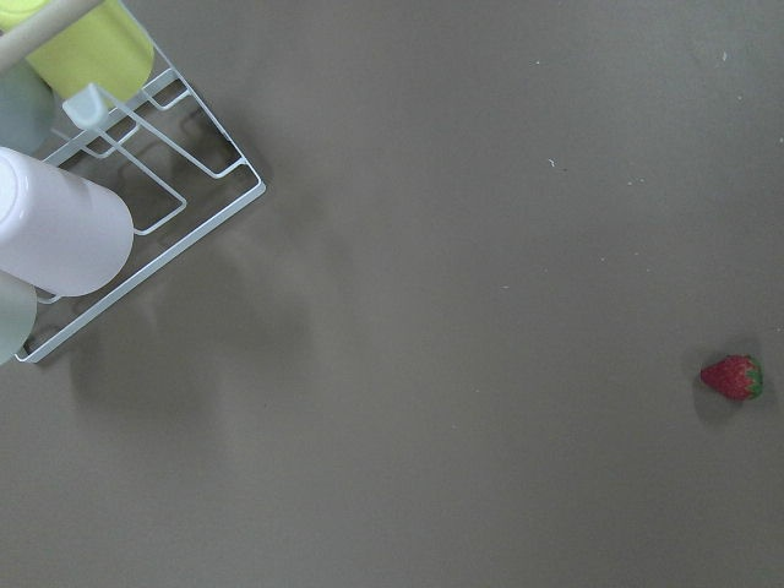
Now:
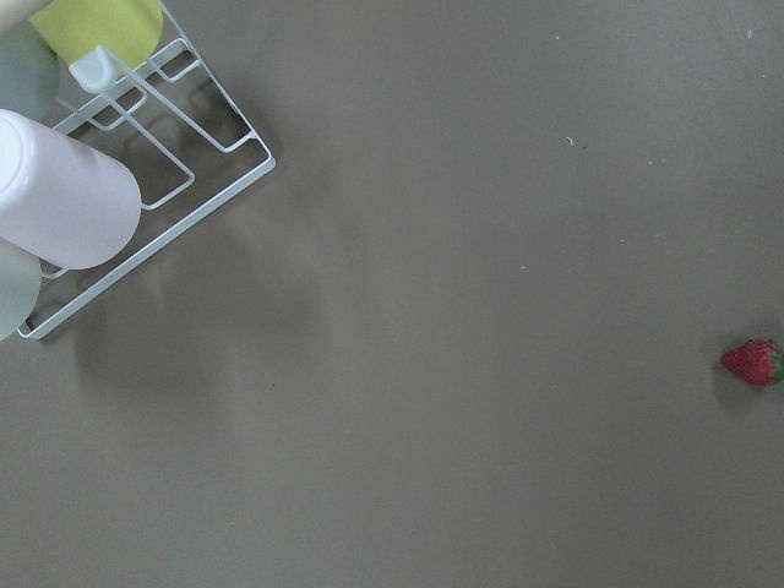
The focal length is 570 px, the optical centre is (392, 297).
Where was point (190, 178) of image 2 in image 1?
[182, 204]
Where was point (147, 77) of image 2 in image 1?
[138, 107]
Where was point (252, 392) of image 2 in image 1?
[244, 412]
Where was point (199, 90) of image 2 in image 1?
[190, 117]
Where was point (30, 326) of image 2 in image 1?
[27, 351]
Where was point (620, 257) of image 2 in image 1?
[601, 276]
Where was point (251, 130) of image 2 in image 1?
[241, 156]
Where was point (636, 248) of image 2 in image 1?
[617, 266]
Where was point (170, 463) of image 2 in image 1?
[164, 483]
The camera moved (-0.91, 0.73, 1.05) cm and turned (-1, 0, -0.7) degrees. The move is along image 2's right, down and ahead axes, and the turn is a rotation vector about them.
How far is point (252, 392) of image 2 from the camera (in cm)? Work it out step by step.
In image 1: (244, 412)
Lens distortion: small
With the camera's turn undone = (244, 412) rotated by (1, 0, 0.7) degrees = (243, 400)
Shift in x = 243 - 252 = -9 px, too small to triangulate
Depth by eye ≈ 41.1 cm
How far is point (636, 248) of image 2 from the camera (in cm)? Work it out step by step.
In image 1: (617, 266)
Lens distortion: small
With the camera's turn undone = (617, 266) rotated by (1, 0, 0.7) degrees = (618, 259)
Shift in x = 618 - 636 = -18 px
Pixels from centre = 618 - 392 = 226 px
Depth = (focal length · move right - pixels from centre · move ahead) / shift = (570 · (-0.91) - 226 · 1.05) / (-18) = (-518.7 - 237.3) / (-18) = -756 / (-18) = 42.0 cm
